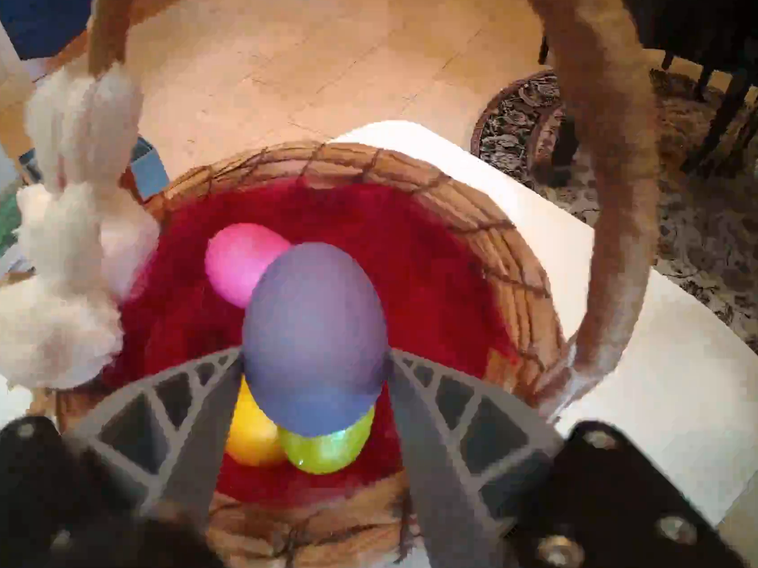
Does the purple egg at (314, 337) measure more than 2 cm in width? (Y/N)
Y

To get the purple egg at (314, 337) to the yellow egg at (254, 445), which way does it have to go in the frame: down or up?
down

Destination is the yellow egg at (254, 445). Moving the purple egg at (314, 337) there: closer to the camera or farther from the camera?
farther

